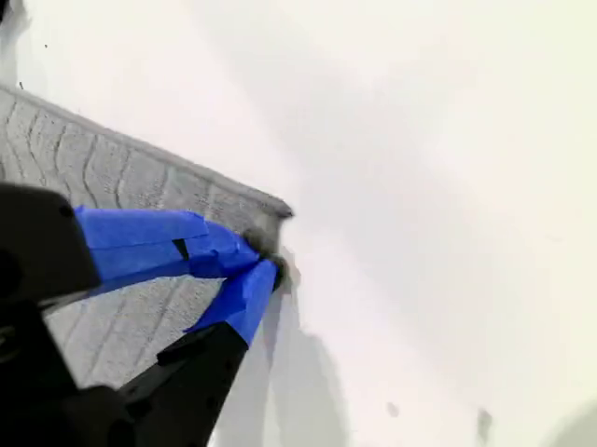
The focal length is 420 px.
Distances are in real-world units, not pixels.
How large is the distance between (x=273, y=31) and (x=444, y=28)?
6.0 cm

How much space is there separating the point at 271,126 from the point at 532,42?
0.083 metres

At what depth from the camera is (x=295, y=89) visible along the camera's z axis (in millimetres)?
146

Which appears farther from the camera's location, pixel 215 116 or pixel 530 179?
pixel 215 116

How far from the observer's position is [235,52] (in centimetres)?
16.1

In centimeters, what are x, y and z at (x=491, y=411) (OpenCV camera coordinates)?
(5.2, 5.1, 11.5)

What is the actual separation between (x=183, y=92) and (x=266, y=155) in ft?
0.170

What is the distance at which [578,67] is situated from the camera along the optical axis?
0.352 feet

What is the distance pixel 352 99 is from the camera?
13.5 centimetres

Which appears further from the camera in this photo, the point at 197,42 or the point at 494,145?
the point at 197,42

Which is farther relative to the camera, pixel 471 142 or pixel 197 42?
pixel 197 42

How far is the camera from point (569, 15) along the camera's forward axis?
0.108 meters

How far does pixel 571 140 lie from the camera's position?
108mm

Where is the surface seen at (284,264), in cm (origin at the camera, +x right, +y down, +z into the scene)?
(-0.6, 1.5, 14.8)

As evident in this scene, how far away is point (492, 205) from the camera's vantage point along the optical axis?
116mm

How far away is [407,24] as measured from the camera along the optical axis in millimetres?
128

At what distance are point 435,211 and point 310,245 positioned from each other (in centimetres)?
4.3

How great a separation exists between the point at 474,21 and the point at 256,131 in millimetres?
77

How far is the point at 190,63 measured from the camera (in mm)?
172

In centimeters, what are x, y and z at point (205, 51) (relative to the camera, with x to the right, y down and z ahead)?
(-3.8, -6.8, 16.8)
